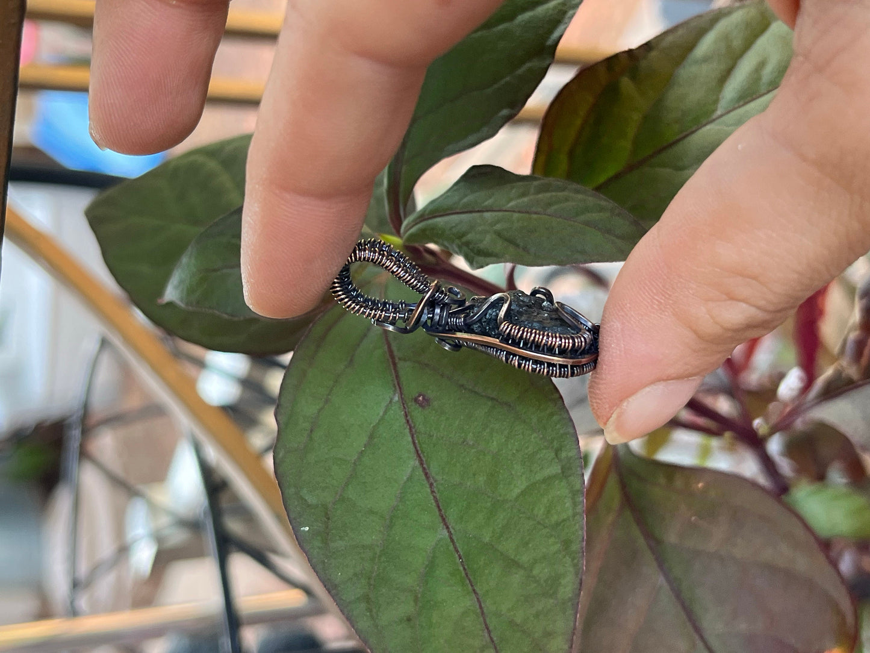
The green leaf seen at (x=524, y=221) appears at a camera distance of 15.2 centimeters.
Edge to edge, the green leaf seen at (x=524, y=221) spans 1.4 centimeters.
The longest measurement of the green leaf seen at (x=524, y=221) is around 3.8 centimeters.
